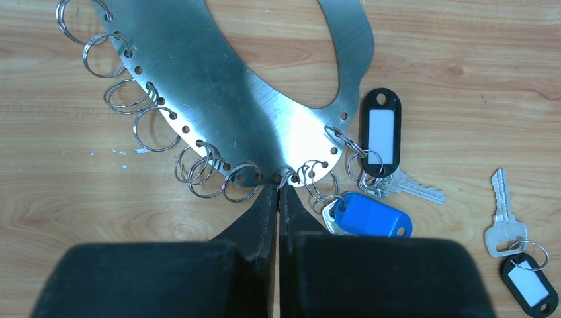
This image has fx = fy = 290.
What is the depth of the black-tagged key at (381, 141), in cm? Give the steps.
True size ~ 4.8 cm
Endpoints: (381, 88), (381, 177)
Apparent size = 177 - 88 = 89 px
Distance = focal length * true size / apparent size = 290 * 4.8 / 89 = 15.6 cm
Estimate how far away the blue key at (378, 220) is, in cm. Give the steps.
True size ~ 4.7 cm
Endpoints: (334, 206), (411, 232)
Apparent size = sqrt((411 - 334)**2 + (232 - 206)**2) = 81 px
Distance = focal length * true size / apparent size = 290 * 4.7 / 81 = 16.8 cm
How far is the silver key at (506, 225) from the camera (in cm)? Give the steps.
True size ~ 4.8 cm
Endpoints: (506, 176), (506, 256)
Apparent size = 256 - 176 = 80 px
Distance = focal length * true size / apparent size = 290 * 4.8 / 80 = 17.4 cm
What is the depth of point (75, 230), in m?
0.15
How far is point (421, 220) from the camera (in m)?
0.17
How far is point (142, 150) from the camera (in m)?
0.15
